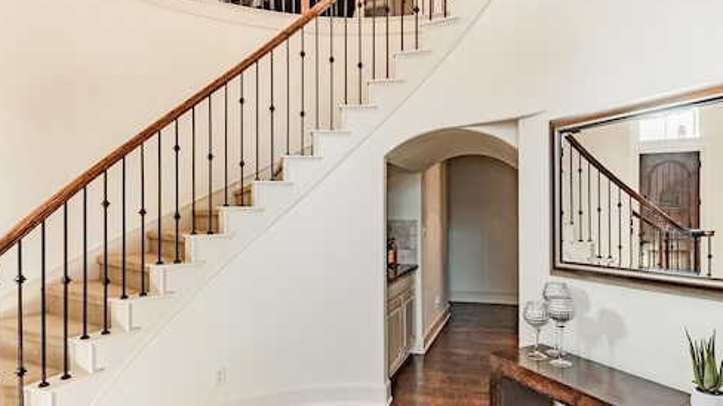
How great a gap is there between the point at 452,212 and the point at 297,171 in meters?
4.42

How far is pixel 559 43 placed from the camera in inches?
97.0

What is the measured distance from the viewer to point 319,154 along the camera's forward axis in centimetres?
337

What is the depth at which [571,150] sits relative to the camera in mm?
2449

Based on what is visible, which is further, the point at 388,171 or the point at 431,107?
the point at 388,171

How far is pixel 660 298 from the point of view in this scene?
6.48 feet

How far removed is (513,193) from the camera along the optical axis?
692cm

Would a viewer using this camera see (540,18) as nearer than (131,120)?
Yes

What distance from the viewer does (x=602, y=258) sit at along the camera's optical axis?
2.30 m

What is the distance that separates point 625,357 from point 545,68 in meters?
1.54

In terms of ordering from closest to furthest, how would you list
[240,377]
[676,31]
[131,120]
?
[676,31] → [240,377] → [131,120]

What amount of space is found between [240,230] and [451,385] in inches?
81.2

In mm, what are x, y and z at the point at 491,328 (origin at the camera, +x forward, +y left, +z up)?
(5527, -1569, -1512)

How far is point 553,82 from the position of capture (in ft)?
8.25

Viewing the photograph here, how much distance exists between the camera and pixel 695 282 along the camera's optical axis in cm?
182

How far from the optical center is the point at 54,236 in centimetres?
341

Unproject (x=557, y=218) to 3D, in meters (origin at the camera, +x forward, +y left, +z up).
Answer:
(2.52, -1.09, -0.09)

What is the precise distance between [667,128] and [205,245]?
263 centimetres

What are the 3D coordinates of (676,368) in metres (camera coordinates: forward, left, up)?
(1.89, -1.33, -0.70)

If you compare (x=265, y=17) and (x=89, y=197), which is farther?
(x=265, y=17)

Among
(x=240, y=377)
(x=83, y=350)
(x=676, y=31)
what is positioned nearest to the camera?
(x=676, y=31)

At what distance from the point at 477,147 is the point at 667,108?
5.71ft

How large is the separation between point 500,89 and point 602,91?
2.21ft
